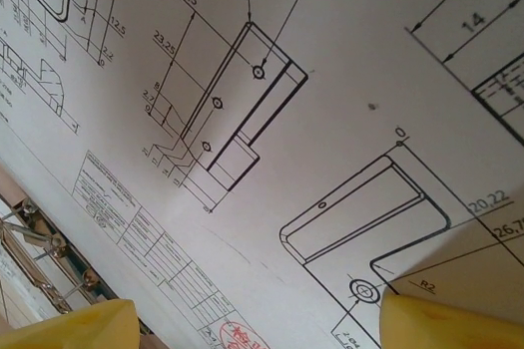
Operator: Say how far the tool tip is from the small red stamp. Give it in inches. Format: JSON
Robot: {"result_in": 2.0}
